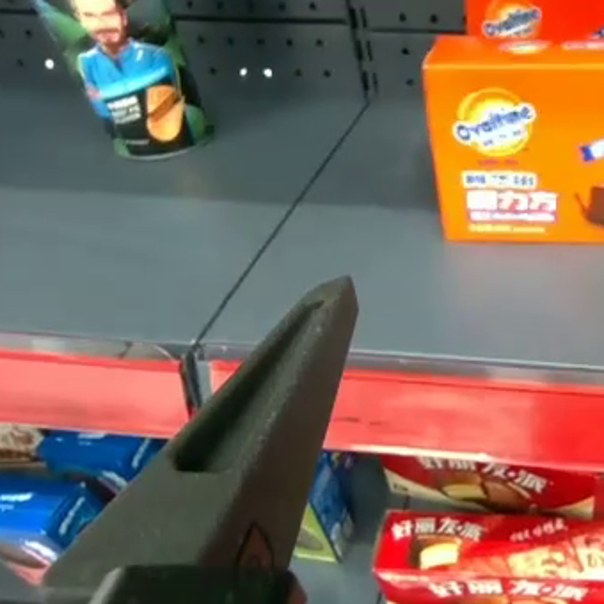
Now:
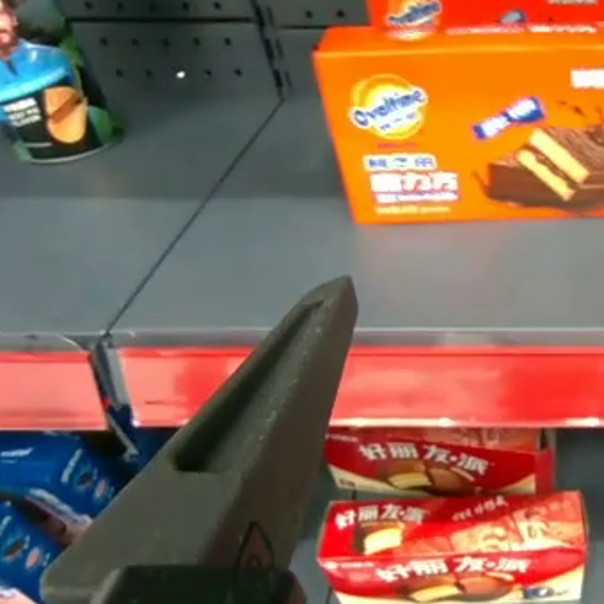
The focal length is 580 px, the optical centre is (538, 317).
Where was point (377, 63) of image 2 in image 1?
[487, 76]
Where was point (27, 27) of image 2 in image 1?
[136, 26]
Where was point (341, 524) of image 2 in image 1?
[398, 535]
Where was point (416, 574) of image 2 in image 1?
[469, 592]
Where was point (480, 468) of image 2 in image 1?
[538, 485]
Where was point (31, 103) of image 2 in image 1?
[133, 101]
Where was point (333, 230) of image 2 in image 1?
[422, 245]
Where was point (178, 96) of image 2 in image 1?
[268, 96]
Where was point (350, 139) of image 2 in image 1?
[450, 154]
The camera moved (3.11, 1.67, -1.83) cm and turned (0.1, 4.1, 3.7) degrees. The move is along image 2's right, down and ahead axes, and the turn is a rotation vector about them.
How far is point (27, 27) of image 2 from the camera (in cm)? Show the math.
In image 1: (136, 26)
Lens distortion: too large to triangulate
Depth by eye ~ 35.4 cm
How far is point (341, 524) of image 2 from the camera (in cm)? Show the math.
In image 1: (398, 535)
Lens distortion: small
Without the rotation = (398, 535) rotated by (-0.1, -4.1, -3.7) degrees = (368, 550)
Disparity in x = 368 - 341 = 27 px
Pixels from centre = 368 - 538 = -170 px
Depth = (focal length * move right - pixels from centre * move ahead) / disparity = (580 * 3.11 - (-170) * (-1.83)) / 27 = (1803.8 - 311.1) / 27 = 1492.7 / 27 = 55.3 cm
